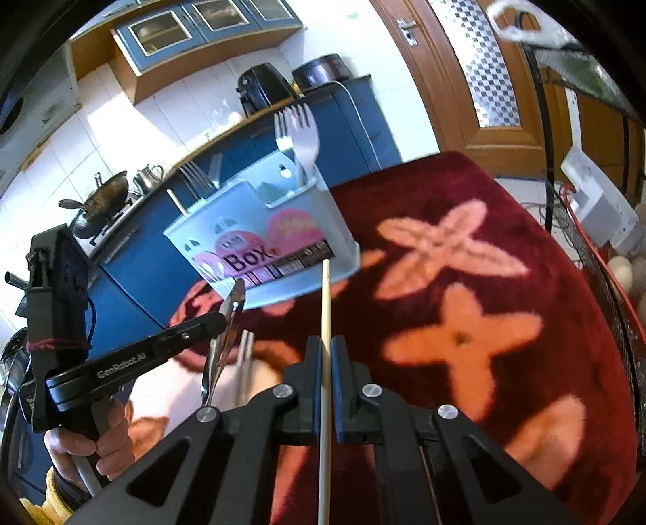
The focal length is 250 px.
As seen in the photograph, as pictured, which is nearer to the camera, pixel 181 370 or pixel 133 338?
pixel 181 370

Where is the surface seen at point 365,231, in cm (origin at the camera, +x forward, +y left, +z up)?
(30.7, -5.3, 6.2)

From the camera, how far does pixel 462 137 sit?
3.537ft

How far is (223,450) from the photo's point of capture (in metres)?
0.06

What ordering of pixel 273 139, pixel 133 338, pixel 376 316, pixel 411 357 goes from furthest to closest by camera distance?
pixel 273 139 → pixel 133 338 → pixel 376 316 → pixel 411 357

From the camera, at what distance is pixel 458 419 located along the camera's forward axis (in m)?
0.06

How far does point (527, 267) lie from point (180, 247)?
356 mm

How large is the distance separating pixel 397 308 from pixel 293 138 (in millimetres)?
178

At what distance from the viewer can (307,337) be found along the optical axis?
217 mm

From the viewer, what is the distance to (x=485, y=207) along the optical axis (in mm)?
230

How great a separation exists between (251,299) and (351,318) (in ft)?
0.47

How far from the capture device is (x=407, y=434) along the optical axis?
0.06 meters

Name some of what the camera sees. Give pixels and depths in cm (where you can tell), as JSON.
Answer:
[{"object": "metal spoon", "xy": [226, 335]}, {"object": "pale chopstick", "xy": [326, 307], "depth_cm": 13.8}]

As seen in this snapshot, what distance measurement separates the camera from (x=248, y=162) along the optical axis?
794mm

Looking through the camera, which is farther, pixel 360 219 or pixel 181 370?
pixel 360 219

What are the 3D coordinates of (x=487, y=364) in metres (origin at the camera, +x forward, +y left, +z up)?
(0.122, -0.101, -0.052)

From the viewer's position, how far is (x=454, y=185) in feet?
0.94

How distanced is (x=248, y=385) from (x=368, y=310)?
0.415ft
